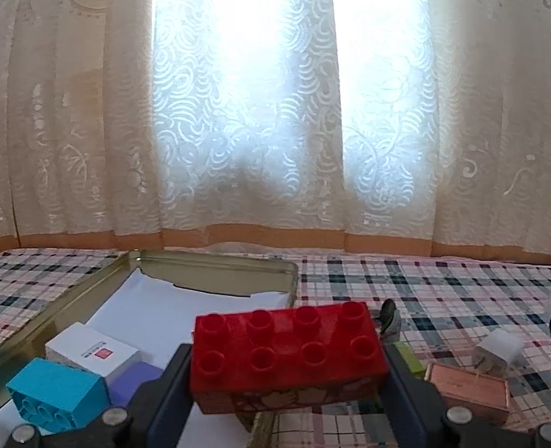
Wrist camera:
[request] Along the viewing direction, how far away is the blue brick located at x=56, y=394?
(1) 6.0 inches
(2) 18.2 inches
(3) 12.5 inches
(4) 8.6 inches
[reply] (1) 6.0 inches
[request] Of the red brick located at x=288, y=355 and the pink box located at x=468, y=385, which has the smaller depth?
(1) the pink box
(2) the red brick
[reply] (2) the red brick
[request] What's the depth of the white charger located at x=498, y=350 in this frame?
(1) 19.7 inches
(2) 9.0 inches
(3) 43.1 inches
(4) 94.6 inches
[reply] (2) 9.0 inches
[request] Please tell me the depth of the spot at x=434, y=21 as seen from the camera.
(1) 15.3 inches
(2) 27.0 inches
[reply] (1) 15.3 inches
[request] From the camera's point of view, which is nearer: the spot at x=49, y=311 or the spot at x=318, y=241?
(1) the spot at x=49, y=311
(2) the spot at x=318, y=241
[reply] (1) the spot at x=49, y=311
